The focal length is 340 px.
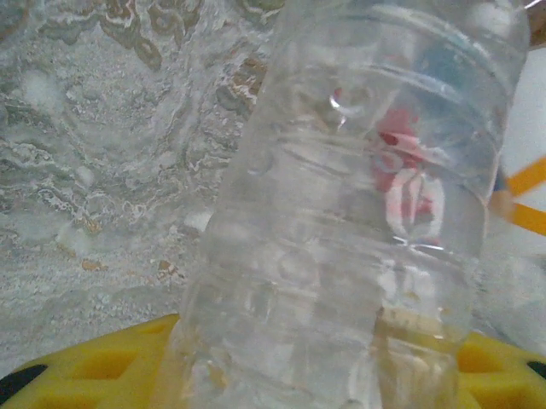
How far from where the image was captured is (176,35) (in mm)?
183

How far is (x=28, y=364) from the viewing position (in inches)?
2.54

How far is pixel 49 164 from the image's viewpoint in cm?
16.4

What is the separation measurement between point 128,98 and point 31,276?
100 mm

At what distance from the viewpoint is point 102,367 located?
7.1 cm

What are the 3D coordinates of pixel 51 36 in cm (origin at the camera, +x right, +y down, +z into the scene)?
(-11.5, -8.6, 16.9)

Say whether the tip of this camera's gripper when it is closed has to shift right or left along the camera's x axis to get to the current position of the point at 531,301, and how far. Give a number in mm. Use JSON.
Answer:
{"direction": "right", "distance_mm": 168}

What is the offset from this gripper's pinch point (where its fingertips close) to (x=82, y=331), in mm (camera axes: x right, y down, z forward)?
(-96, 26, 68)

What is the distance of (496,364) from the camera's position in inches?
2.45

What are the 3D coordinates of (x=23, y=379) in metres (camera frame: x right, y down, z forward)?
(-0.045, 0.031, 0.059)

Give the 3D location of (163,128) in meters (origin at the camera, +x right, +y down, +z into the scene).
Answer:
(-0.060, -0.041, 0.177)

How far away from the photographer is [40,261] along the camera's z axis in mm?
159

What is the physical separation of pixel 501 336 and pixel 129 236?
0.234 meters

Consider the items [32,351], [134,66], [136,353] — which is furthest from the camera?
[134,66]

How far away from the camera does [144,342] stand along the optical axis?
72mm

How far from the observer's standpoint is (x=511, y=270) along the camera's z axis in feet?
0.716

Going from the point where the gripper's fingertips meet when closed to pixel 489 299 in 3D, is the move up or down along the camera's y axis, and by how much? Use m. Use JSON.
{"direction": "down", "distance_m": 0.026}

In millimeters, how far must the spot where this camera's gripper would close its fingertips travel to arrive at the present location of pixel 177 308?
96

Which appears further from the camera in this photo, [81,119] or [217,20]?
[217,20]

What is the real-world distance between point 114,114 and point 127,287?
89 mm

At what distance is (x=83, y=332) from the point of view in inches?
6.33

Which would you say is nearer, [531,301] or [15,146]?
[15,146]

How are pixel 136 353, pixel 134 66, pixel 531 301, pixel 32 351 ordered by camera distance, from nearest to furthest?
1. pixel 136 353
2. pixel 32 351
3. pixel 134 66
4. pixel 531 301

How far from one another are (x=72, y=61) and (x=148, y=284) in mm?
120

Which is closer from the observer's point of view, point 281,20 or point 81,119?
point 81,119

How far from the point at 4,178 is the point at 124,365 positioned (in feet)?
0.464

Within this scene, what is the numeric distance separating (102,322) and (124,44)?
0.144m
